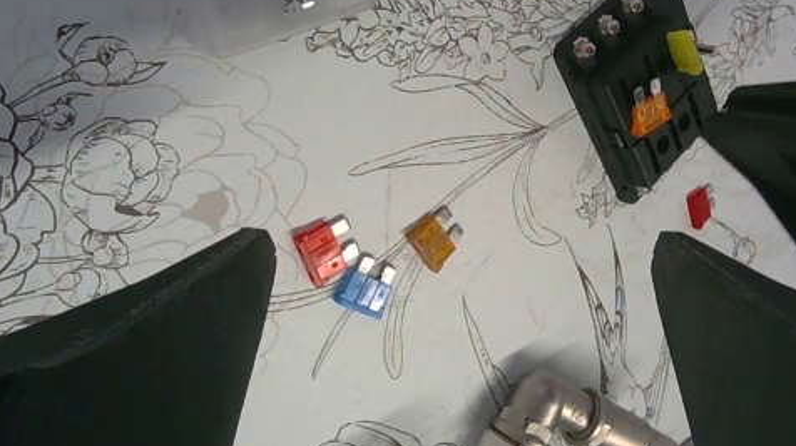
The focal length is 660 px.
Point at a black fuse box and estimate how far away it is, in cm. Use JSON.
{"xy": [632, 57], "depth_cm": 25.2}
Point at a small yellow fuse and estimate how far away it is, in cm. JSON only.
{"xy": [428, 236], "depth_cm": 23.7}
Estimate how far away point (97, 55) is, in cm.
16.9
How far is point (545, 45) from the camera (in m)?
0.252
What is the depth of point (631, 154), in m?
0.266
